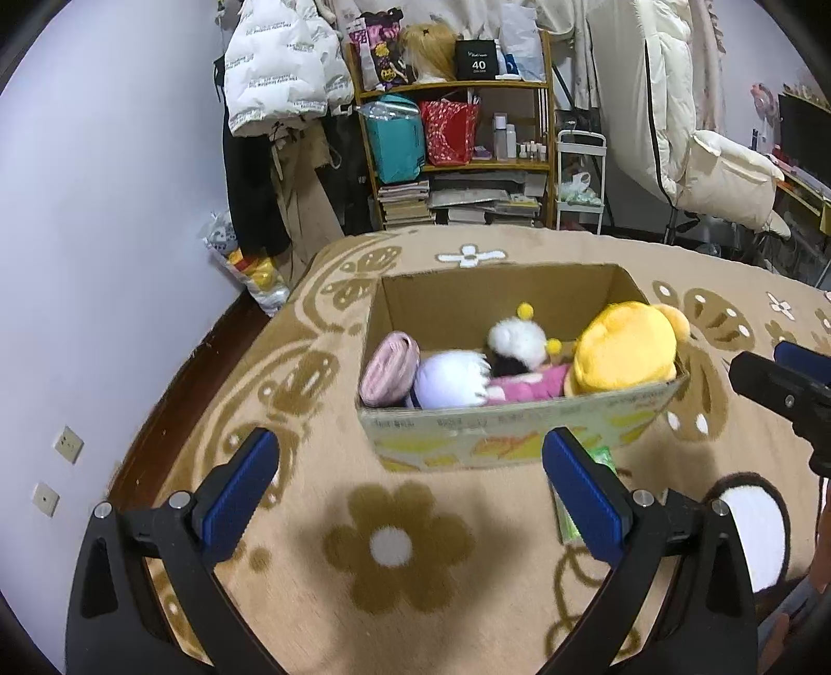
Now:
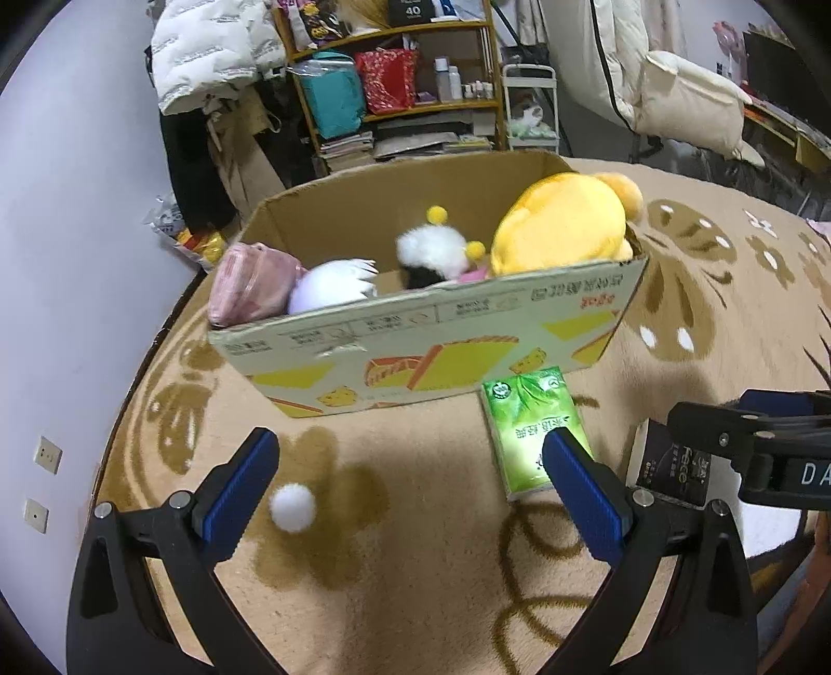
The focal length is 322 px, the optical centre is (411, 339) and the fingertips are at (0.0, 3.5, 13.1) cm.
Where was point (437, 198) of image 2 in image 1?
[526, 296]
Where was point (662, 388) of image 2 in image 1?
[680, 463]
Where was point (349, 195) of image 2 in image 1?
[454, 284]
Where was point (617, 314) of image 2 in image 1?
[657, 411]
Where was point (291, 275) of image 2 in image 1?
[419, 361]
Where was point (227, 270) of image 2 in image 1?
[384, 360]
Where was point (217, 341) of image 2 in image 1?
[369, 417]
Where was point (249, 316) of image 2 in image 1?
[392, 397]
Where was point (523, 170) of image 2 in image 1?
[596, 279]
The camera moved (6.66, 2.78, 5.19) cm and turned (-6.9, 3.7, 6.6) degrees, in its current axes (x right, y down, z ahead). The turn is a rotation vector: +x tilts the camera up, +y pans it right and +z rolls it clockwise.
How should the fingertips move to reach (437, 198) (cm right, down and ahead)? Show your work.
Same point in image 1: (526, 296)
Lens distortion: too large to triangulate
Estimated depth ~ 25.1 cm
Right of the camera ~ 2.2 cm
Down from the camera ~ -11.8 cm
Offset = (right, down, depth) - fingertips = (2.2, -11.8, 25.1) - (0.0, 3.5, 13.1) = (2.2, -15.3, 12.0) cm
Between the fingers? no
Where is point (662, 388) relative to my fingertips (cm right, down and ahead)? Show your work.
Same point in image 1: (680, 463)
Lens distortion: too large to triangulate
Estimated depth ~ 19.4 cm
Right of the camera ~ 19.9 cm
Down from the camera ~ 3.9 cm
Offset = (right, down, depth) - fingertips = (19.9, 3.9, 19.4) - (0.0, 3.5, 13.1) = (19.9, 0.4, 6.3) cm
Between the fingers? no
